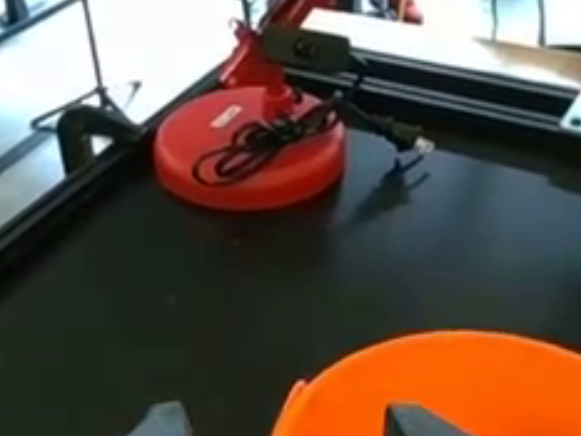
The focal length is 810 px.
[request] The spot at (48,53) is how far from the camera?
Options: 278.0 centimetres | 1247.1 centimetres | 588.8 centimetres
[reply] 278.0 centimetres
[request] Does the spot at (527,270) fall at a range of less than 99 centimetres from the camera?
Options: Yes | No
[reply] Yes
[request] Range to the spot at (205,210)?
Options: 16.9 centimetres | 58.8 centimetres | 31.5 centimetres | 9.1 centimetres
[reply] 58.8 centimetres
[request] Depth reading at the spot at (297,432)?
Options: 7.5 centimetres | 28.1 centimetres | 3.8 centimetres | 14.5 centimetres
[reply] 28.1 centimetres
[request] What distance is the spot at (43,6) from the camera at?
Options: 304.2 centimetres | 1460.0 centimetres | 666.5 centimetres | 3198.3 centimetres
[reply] 304.2 centimetres
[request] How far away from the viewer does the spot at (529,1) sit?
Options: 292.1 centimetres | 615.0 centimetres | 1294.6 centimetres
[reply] 292.1 centimetres
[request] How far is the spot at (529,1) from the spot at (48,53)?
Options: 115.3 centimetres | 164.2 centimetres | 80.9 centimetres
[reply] 164.2 centimetres
